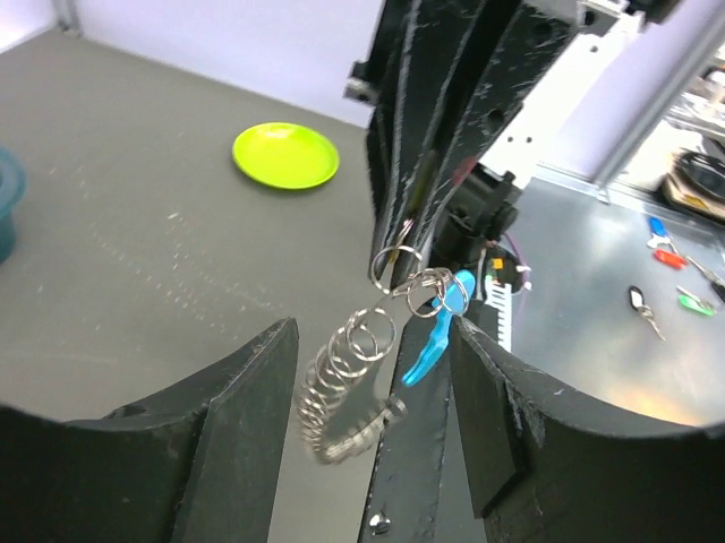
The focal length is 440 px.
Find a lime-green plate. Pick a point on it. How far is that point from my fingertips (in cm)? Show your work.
Where the fingertips would meet: at (371, 329), depth ≈ 14.9 cm
Lime-green plate: at (283, 155), depth ≈ 65.7 cm
Forward = object depth - fingertip depth = 65.7 - 14.9 = 50.8 cm
Right of the fingertips ≈ -12.7 cm
Down from the fingertips ≈ -19.3 cm
Distance = sqrt(forward^2 + right^2 + down^2) = sqrt(50.8^2 + (-12.7)^2 + (-19.3)^2) = 55.8 cm
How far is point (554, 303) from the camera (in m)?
0.590
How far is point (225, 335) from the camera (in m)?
0.459
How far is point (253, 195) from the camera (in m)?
0.599
